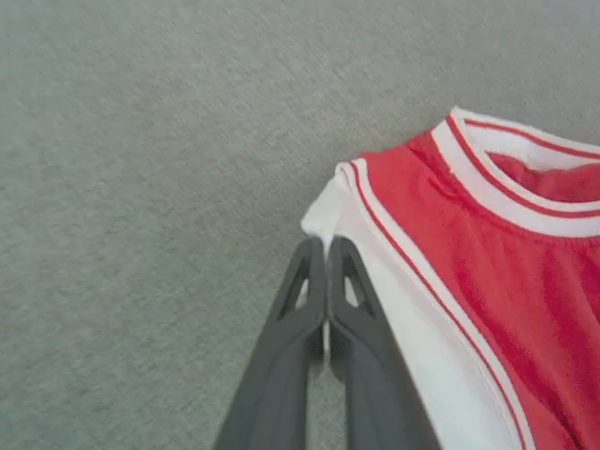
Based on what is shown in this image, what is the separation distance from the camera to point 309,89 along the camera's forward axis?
0.239 m

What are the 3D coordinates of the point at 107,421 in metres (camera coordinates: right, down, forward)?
(-0.061, 0.062, 0.150)

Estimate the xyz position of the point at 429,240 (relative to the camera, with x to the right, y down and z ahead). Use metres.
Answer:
(0.057, 0.007, 0.195)

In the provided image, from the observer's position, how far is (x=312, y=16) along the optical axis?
26.8 cm

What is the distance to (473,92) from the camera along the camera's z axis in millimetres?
289

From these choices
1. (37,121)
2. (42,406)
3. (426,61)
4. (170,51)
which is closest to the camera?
(42,406)

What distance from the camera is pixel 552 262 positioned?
20.7cm

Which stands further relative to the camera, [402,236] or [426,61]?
[426,61]

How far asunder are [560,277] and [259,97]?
172mm

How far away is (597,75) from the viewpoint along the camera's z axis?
0.376 meters

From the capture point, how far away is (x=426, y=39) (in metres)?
0.297

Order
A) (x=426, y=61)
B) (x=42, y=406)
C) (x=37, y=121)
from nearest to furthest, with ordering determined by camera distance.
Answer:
(x=42, y=406) → (x=37, y=121) → (x=426, y=61)

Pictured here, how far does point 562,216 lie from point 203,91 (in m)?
0.193

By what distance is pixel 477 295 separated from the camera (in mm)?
188

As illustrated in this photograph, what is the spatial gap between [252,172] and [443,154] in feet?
0.322

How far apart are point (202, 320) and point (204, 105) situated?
101mm

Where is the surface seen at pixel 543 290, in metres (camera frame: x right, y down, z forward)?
(0.114, 0.031, 0.202)

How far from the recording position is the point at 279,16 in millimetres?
259

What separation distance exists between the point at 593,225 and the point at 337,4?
0.677 ft

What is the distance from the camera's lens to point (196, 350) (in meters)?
0.167

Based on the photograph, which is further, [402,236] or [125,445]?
[402,236]

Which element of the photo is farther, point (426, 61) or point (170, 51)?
point (426, 61)

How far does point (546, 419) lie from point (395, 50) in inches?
8.78
